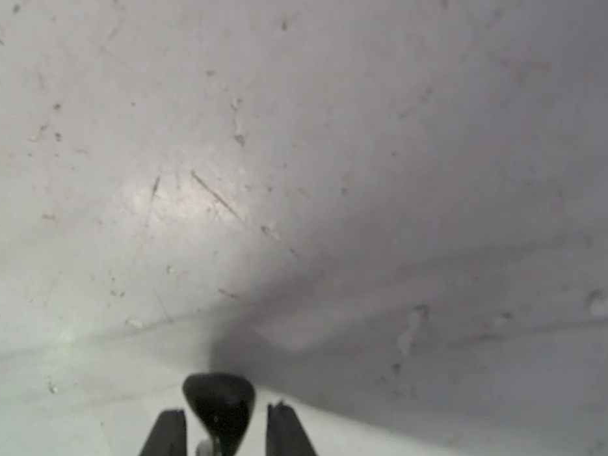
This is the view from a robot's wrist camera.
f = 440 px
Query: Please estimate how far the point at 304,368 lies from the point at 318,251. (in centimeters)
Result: 3 cm
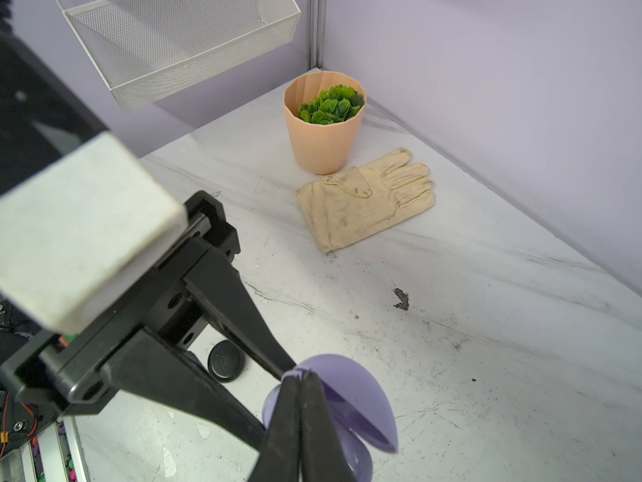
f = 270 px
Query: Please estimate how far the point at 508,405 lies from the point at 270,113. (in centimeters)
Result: 63 cm
